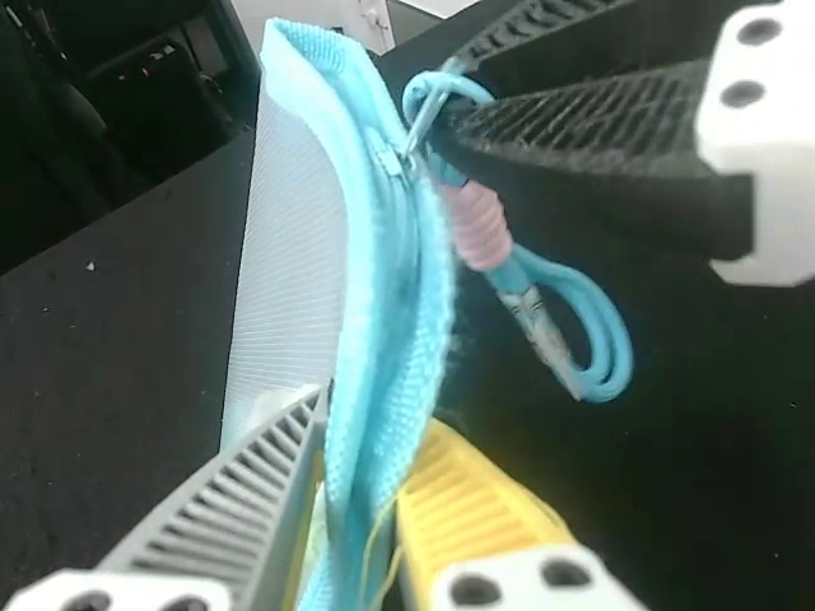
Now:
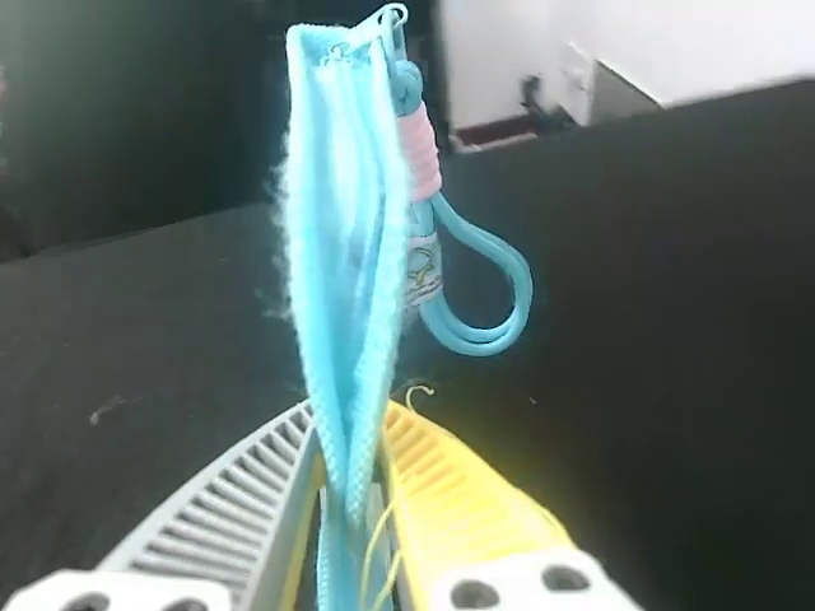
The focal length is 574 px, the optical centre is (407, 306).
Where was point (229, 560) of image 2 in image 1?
on the gripper
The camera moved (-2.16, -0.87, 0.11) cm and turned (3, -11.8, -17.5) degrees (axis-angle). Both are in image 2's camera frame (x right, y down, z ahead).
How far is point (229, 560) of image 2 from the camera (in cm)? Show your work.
In image 1: it moves with the camera, so can't triangulate
Depth ≈ 8.1 cm
